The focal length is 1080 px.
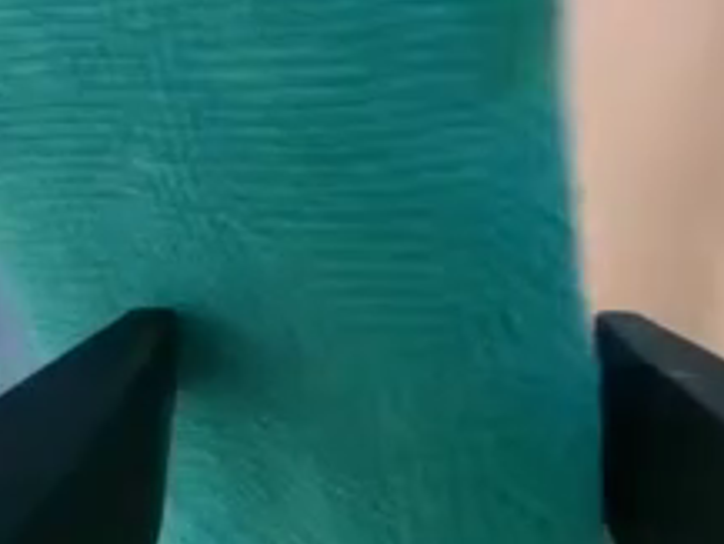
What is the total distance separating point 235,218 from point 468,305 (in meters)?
0.023

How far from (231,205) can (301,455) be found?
26 mm

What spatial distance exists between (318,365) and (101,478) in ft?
0.102

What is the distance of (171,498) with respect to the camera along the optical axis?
116 mm

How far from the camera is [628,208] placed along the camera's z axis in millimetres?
375

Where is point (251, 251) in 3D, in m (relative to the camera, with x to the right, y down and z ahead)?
(-0.011, -0.002, 0.103)

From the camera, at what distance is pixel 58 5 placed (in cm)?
10.3

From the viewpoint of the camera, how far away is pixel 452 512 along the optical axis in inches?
4.19

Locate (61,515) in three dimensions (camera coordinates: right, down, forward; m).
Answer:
(-0.019, 0.015, 0.069)

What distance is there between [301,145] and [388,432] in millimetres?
29

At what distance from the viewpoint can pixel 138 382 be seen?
0.087 metres

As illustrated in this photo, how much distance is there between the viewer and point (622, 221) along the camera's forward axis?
376 mm

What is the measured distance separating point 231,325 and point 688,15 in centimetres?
31.1

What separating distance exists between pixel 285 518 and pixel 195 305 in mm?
24

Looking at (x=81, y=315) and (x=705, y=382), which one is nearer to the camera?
(x=705, y=382)

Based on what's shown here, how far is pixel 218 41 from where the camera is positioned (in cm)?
9.8

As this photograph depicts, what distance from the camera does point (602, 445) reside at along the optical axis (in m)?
0.104

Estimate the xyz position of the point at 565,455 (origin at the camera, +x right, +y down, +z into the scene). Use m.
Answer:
(0.019, 0.017, 0.104)

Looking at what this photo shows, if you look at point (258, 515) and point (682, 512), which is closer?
point (682, 512)

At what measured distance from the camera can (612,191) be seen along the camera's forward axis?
1.252 ft
